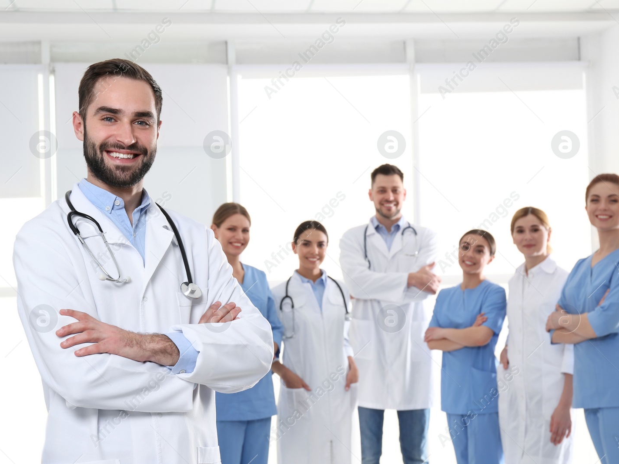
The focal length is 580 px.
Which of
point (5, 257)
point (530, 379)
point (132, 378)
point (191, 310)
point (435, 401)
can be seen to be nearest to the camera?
point (132, 378)

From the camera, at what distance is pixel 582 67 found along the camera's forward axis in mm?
4356

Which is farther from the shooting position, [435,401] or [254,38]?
[254,38]

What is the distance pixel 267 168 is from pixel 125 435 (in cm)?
310

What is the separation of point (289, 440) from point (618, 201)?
1866 millimetres

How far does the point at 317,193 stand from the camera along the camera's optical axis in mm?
4141

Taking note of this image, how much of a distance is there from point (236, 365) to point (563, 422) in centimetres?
189

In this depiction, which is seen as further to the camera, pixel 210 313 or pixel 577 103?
pixel 577 103

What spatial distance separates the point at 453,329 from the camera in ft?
9.01

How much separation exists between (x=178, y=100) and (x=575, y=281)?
2789mm

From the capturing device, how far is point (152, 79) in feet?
4.65

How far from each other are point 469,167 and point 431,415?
1807 millimetres

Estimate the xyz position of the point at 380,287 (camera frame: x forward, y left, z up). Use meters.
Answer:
(2.92, -0.36, -0.28)

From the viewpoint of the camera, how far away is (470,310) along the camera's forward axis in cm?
280

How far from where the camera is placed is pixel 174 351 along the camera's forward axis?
46.7 inches

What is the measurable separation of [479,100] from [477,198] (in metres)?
0.73

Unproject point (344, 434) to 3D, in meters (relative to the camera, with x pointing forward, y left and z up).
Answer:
(2.90, -0.17, -1.01)

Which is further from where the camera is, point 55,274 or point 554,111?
point 554,111

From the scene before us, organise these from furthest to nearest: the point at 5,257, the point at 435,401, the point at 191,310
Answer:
the point at 5,257 > the point at 435,401 > the point at 191,310

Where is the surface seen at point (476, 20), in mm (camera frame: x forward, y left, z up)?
(4025, -1156, 1466)

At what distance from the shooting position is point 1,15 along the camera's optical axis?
3.64m

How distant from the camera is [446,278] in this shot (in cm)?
417

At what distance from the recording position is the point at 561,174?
435 cm
